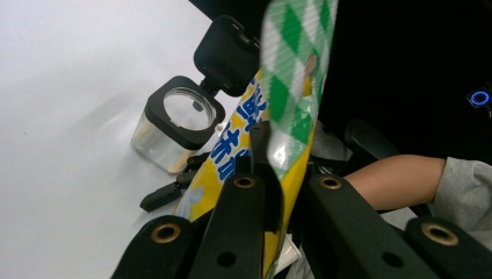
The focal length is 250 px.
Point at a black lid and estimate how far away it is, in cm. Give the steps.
Location: (226, 58)
Edge pixels: (212, 83), (243, 33)
Span in the image = sqrt((243 - 212)^2 + (83 - 33)^2) = 59 px
Real span ≈ 6.9 cm
Depth = focal length * real span / span in the image = 250 * 6.9 / 59 = 29.2 cm
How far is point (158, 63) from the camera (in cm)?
39.0
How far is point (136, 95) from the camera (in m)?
0.34
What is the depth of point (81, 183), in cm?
25.5
